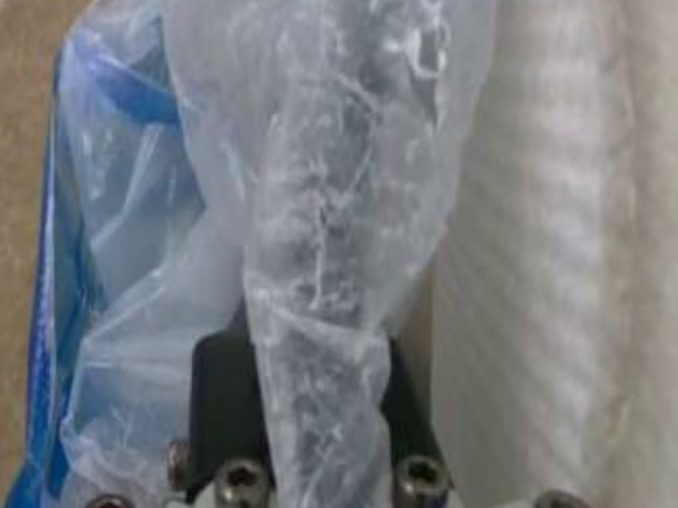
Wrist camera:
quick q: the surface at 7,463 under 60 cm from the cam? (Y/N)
Y.
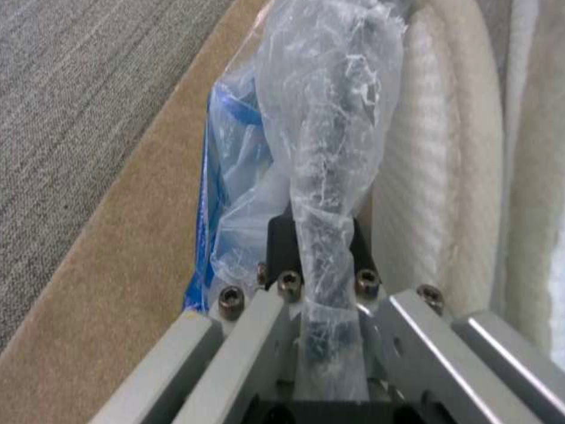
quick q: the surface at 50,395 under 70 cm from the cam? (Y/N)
Y.
